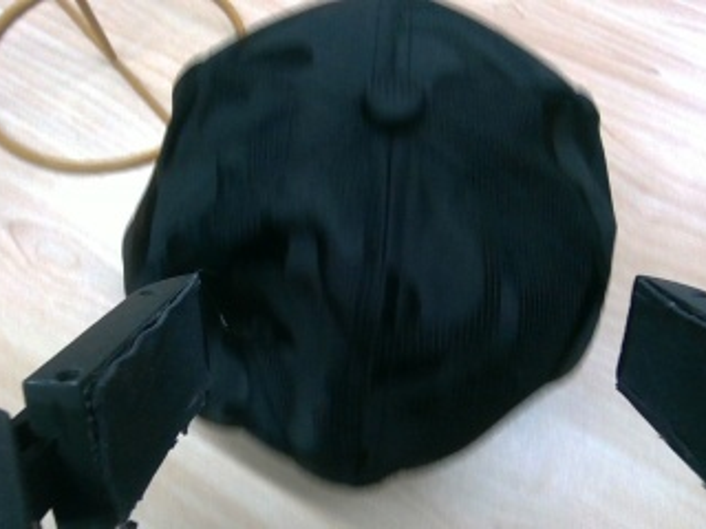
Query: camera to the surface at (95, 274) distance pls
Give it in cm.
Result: 23.6
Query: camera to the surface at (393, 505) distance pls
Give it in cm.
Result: 19.7
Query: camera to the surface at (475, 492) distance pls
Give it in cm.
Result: 19.9
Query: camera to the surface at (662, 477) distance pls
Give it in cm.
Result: 20.2
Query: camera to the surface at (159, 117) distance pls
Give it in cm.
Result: 27.3
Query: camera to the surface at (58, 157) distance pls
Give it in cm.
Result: 26.2
